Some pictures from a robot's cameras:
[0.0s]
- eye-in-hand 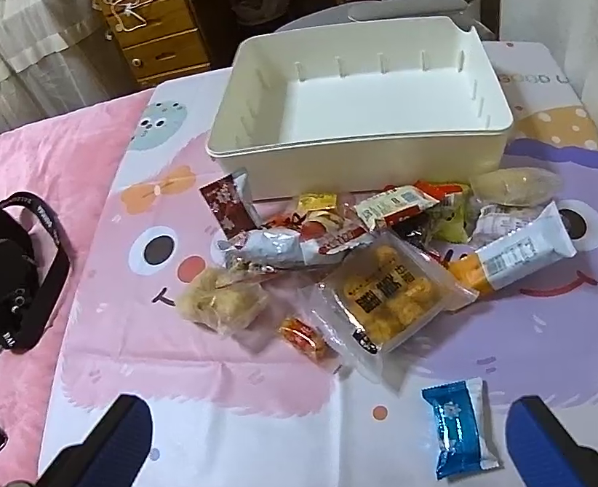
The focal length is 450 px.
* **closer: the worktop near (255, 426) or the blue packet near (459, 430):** the blue packet
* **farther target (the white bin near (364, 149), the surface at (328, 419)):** the white bin near (364, 149)
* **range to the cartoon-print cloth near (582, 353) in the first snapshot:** 13.0 inches
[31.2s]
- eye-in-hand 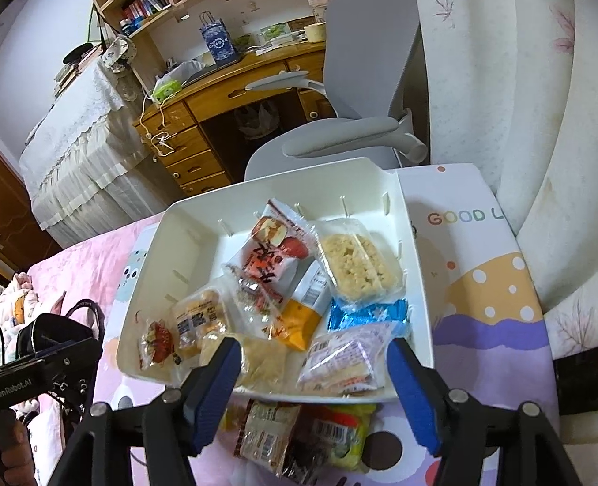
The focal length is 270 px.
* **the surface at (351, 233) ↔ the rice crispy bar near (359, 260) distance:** 1.4 inches
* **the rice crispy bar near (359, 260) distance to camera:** 10.5 inches
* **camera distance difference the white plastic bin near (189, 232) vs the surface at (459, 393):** 13.0 inches
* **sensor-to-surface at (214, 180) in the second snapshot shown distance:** 56.5 inches
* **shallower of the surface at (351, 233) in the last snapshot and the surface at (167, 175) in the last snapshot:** the surface at (351, 233) in the last snapshot
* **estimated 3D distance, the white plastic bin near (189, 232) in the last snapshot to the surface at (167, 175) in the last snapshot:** 50.9 inches
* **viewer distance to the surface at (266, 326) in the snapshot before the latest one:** 16.6 inches
